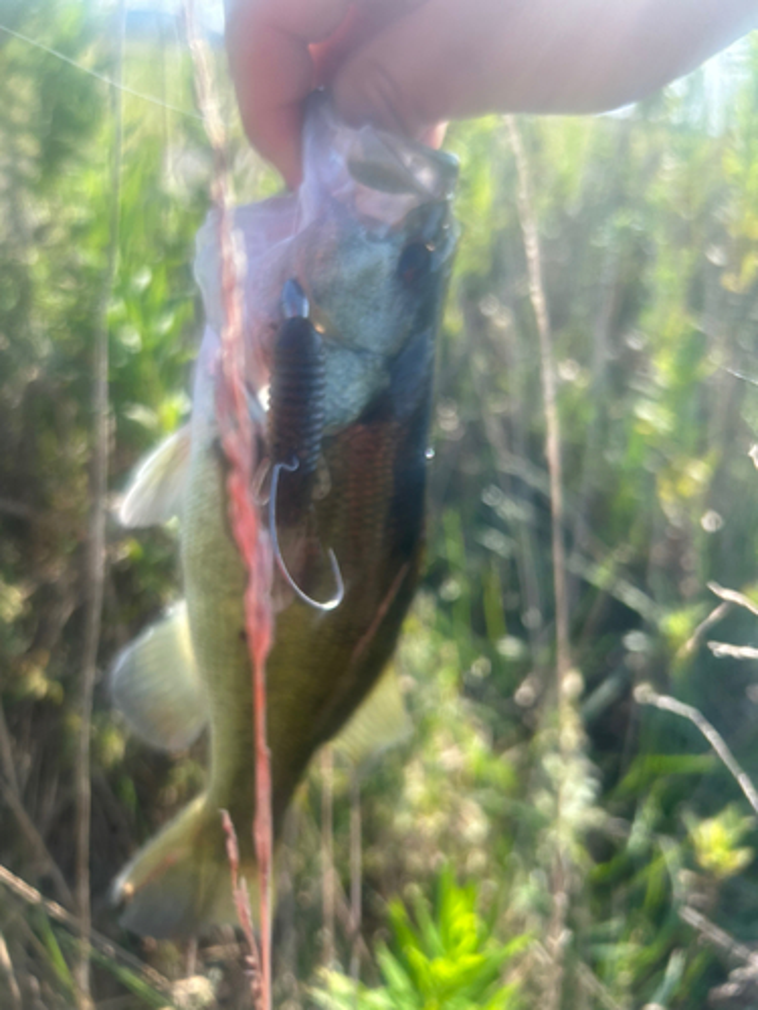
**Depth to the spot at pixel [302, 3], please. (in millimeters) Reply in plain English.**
Maybe 336 mm.

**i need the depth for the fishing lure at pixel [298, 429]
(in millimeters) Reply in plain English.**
The depth is 285 mm.

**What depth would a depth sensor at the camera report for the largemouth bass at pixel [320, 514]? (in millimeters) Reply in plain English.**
The depth is 318 mm.

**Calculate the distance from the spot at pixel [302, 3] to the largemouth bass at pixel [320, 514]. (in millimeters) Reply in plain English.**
About 157 mm, straight-line.

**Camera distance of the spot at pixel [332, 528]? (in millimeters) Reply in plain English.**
The depth is 321 mm.

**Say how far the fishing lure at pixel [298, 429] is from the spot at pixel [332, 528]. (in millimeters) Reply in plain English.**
Just about 45 mm.

